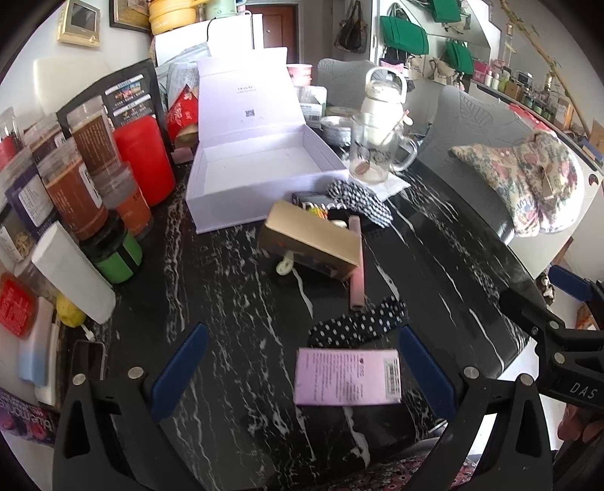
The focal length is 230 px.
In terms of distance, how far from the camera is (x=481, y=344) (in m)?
0.189

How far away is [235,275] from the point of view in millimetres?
257

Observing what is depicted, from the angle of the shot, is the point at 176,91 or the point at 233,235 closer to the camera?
the point at 233,235

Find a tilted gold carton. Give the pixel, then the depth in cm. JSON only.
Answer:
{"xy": [313, 235], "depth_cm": 22.4}

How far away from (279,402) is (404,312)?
14.3 centimetres

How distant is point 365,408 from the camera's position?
0.164m

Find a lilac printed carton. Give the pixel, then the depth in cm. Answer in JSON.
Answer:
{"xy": [347, 375], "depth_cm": 16.9}

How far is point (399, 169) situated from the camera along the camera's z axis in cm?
36.2

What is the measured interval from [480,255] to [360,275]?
20.9cm

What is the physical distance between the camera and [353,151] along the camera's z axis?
13.42 inches

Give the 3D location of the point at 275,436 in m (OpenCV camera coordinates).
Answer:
(-0.022, 0.151, 0.150)

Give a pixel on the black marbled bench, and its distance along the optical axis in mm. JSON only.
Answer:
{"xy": [233, 301], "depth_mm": 235}

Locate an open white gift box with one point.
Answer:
[260, 177]

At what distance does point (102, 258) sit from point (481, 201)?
0.743 meters

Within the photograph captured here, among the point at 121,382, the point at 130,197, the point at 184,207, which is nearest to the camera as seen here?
the point at 121,382

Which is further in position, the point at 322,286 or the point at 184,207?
the point at 184,207

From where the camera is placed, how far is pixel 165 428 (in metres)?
0.143

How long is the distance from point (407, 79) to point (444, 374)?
235.3cm

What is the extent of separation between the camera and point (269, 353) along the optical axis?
0.658 feet

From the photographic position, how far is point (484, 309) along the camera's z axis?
0.710ft

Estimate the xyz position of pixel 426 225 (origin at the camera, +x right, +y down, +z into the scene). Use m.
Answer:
(0.188, -0.046, 0.310)
